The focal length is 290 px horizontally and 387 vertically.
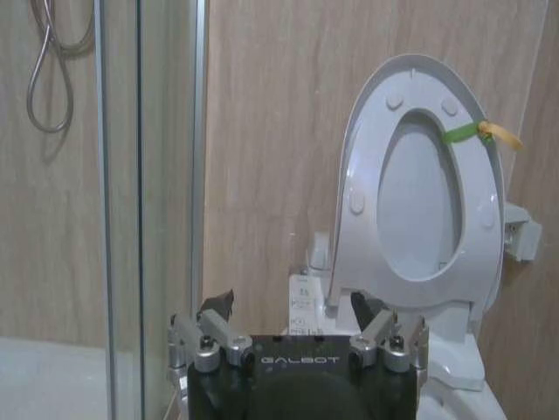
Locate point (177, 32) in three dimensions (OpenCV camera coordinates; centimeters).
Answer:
(-30.1, -39.7, 82.3)

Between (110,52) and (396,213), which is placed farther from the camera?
(396,213)

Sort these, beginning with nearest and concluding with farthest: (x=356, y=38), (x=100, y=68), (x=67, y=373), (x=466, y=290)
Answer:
1. (x=100, y=68)
2. (x=466, y=290)
3. (x=356, y=38)
4. (x=67, y=373)

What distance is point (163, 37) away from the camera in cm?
74.1

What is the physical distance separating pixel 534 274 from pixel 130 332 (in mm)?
1160

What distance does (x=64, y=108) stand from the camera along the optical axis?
0.945 meters

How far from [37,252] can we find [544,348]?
168.1 cm

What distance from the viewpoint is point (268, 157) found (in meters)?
0.987

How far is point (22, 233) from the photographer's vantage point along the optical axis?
0.999 metres

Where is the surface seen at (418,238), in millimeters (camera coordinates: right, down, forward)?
(351, 44, 728)

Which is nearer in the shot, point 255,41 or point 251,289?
point 255,41

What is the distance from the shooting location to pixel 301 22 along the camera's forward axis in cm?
91.5

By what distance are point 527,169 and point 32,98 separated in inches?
64.47

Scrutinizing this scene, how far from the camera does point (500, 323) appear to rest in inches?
40.10

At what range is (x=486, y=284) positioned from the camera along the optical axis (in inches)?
26.13

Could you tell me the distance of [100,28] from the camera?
543 mm

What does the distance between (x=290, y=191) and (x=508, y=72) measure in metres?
0.784

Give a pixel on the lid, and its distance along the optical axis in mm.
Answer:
(419,201), 721 mm
